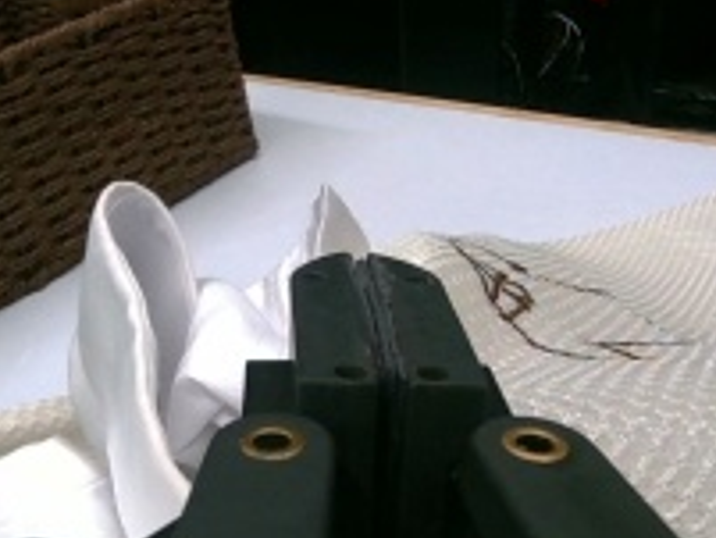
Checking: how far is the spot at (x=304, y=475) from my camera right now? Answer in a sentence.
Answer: Looking through the camera, the spot at (x=304, y=475) is about 69 mm away.
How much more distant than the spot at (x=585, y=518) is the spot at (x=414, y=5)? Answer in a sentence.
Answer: The depth offset of the spot at (x=414, y=5) relative to the spot at (x=585, y=518) is 1451 mm.
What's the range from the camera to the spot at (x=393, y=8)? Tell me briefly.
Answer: The spot at (x=393, y=8) is at a depth of 1530 mm.
